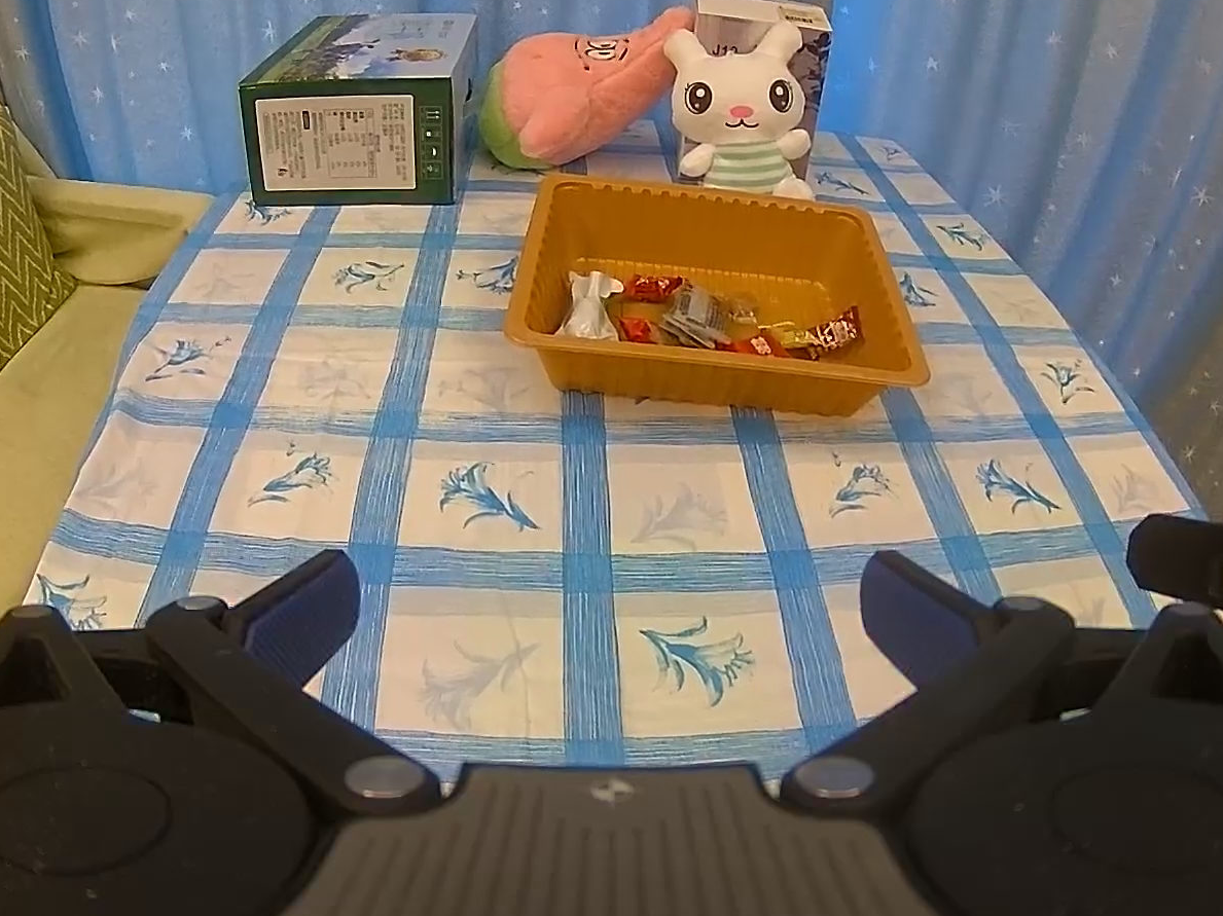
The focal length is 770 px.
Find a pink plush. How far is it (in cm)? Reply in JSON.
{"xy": [574, 98], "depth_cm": 71.7}
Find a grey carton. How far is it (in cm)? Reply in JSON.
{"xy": [765, 21], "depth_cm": 67.8}
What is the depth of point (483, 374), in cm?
53.5
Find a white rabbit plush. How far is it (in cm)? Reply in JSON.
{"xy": [740, 118], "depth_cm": 66.3}
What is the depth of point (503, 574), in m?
0.411
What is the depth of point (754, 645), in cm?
38.6
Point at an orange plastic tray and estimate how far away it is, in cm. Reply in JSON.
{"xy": [889, 283], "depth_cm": 54.5}
